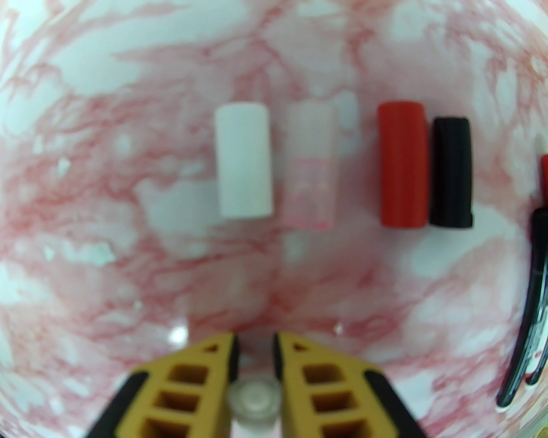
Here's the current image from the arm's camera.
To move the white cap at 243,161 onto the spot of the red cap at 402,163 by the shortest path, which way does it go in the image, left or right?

right

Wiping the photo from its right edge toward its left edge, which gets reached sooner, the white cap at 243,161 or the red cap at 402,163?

the red cap

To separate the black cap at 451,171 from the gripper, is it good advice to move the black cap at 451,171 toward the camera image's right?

yes

